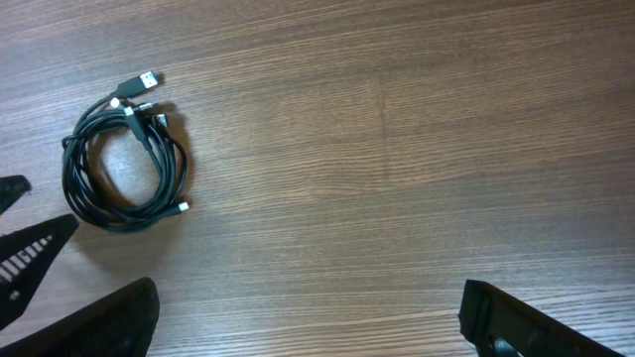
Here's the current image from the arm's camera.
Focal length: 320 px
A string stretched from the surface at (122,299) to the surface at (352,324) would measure 0.266 meters.
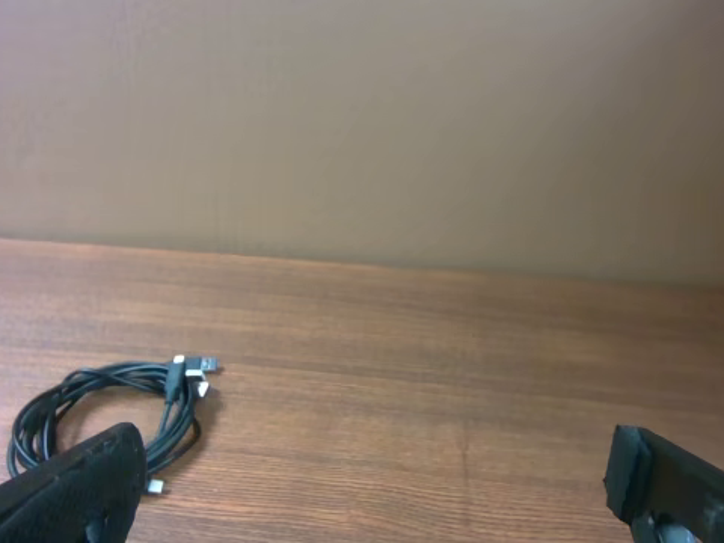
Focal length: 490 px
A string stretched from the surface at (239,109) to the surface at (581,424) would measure 0.495 meters.
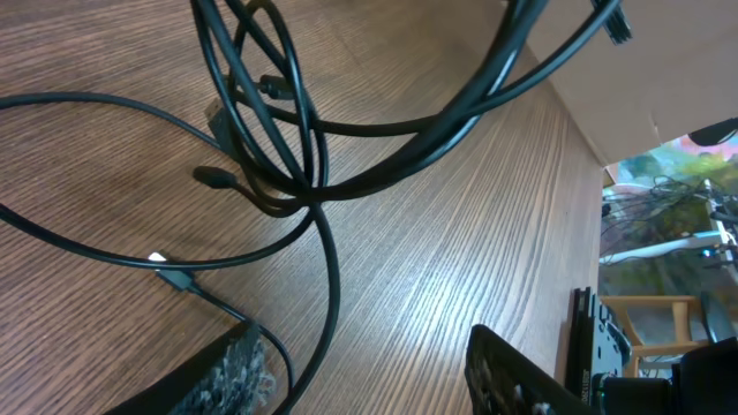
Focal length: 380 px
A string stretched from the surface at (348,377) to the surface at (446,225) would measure 0.172 meters.
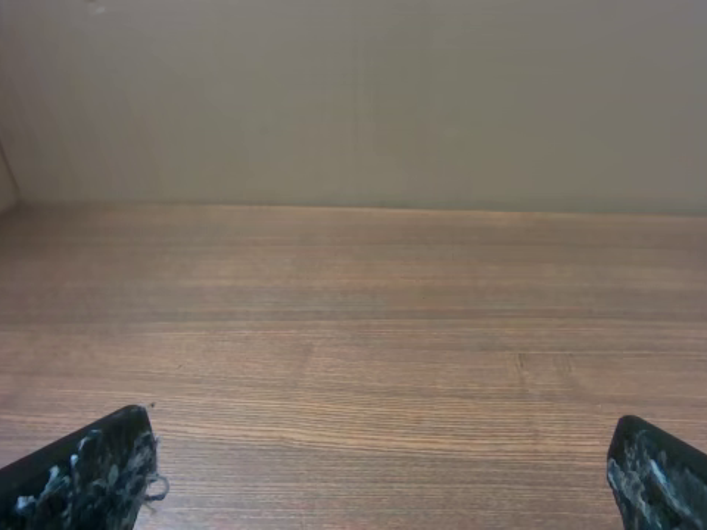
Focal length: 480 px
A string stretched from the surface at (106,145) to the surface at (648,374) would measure 0.672 meters.
